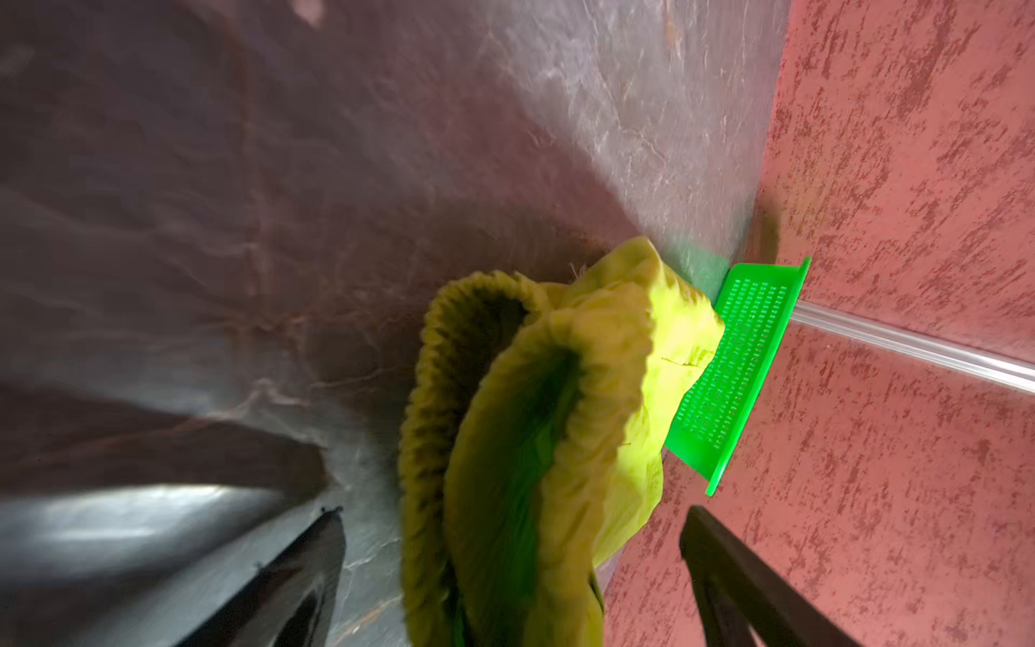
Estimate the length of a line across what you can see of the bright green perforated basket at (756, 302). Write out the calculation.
Physical size: about 31.3 cm
Edge pixels: (691, 467), (770, 265)
Apparent size = sqrt((770 - 691)^2 + (467 - 265)^2) = 217 px
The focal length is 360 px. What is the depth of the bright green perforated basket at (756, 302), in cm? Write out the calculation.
Depth = focal length * physical size / apparent size = 360 * 31.3 / 217 = 51.9 cm
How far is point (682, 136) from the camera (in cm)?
23.7
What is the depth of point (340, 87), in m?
0.074
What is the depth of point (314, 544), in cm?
8.1
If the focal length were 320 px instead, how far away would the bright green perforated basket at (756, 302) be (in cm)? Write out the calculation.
Depth = focal length * physical size / apparent size = 320 * 31.3 / 217 = 46.2 cm
